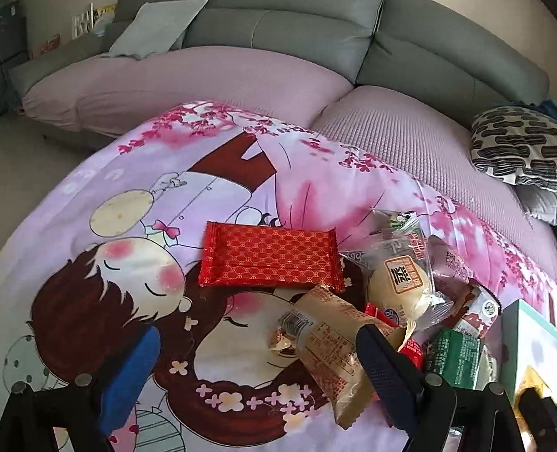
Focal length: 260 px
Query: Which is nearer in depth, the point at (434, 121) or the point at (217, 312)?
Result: the point at (217, 312)
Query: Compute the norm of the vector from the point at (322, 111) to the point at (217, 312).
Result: 508 millimetres
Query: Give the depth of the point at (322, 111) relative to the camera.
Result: 541 millimetres
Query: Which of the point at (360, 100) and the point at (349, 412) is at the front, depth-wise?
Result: the point at (349, 412)
